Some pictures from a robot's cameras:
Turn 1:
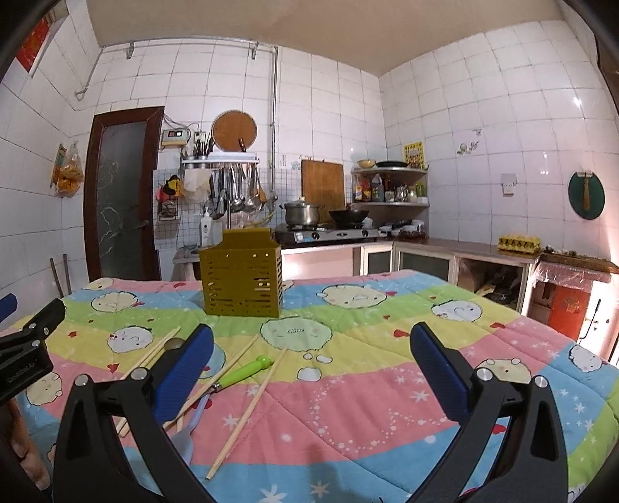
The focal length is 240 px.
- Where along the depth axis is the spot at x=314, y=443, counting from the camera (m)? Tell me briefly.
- Looks like 0.16 m.
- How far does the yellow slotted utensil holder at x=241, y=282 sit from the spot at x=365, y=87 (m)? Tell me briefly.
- roughly 2.78 m
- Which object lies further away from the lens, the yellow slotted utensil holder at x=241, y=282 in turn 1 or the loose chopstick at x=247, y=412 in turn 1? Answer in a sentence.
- The yellow slotted utensil holder is the farther one.
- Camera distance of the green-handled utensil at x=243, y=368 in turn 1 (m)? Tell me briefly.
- Somewhere near 0.26 m.
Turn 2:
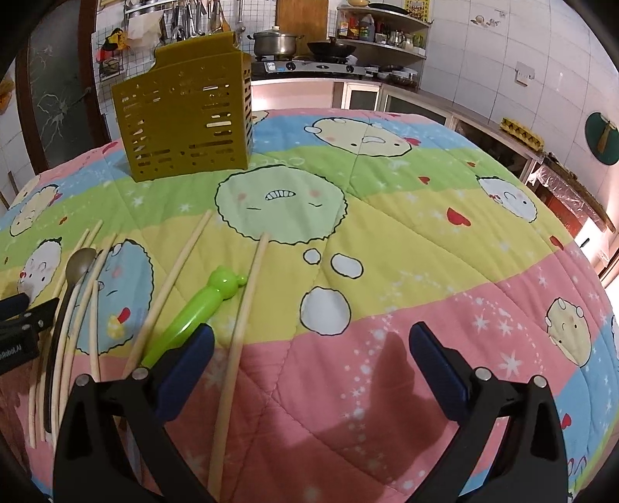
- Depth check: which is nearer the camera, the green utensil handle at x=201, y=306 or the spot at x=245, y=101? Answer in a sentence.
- The green utensil handle at x=201, y=306 is closer to the camera.
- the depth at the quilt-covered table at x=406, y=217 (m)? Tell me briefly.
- About 0.19 m from the camera.
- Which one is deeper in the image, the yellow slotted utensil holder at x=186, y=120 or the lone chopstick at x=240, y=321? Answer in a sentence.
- The more distant is the yellow slotted utensil holder.
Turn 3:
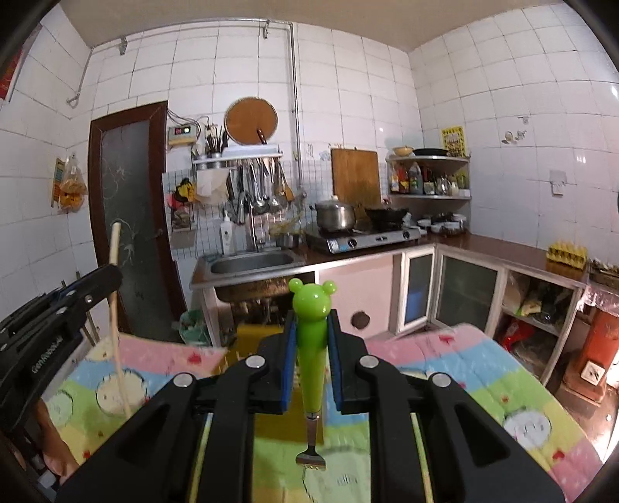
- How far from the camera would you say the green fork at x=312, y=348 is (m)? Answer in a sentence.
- That's 0.11 m.
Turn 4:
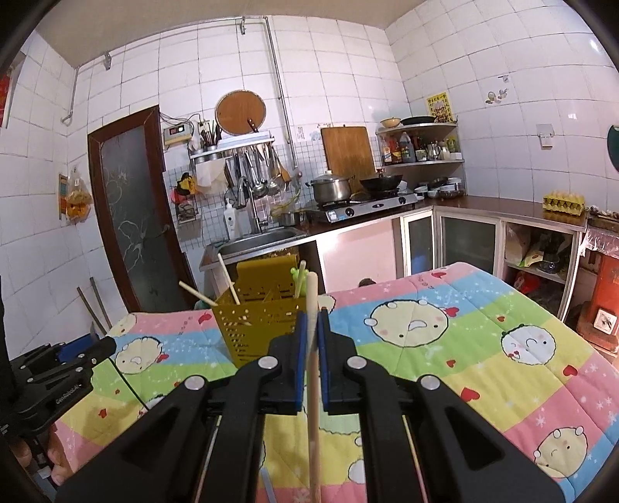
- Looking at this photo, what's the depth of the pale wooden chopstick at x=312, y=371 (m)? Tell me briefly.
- About 0.11 m from the camera.
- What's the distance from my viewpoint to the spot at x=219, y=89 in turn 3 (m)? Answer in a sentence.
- That's 1.30 m.
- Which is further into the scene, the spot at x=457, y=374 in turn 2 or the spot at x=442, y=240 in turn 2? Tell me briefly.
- Probably the spot at x=442, y=240 in turn 2.
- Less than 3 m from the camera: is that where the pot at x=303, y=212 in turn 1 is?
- yes
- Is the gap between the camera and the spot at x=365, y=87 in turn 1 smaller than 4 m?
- yes
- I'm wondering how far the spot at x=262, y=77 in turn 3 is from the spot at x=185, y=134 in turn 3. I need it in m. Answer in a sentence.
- It's about 0.71 m.
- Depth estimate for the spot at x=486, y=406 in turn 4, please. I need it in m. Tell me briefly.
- Estimated at 0.18 m.
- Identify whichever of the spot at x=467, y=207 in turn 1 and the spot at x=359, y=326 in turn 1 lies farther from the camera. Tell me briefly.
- The spot at x=467, y=207 in turn 1, I'd say.
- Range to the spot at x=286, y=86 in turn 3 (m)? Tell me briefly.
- 1.47 m from the camera.
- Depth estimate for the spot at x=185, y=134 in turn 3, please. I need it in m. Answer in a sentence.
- It's 1.26 m away.
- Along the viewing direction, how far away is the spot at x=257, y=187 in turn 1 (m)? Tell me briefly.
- Maybe 1.76 m.
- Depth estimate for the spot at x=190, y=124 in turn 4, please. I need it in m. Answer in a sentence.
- It's about 1.33 m away.
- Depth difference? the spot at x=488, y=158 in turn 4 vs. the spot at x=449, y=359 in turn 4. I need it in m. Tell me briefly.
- Around 1.12 m deeper.
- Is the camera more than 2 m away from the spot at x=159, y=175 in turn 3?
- no
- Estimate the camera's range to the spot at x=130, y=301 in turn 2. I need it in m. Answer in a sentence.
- That's 0.12 m.
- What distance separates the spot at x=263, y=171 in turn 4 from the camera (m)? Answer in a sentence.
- The depth is 1.57 m.
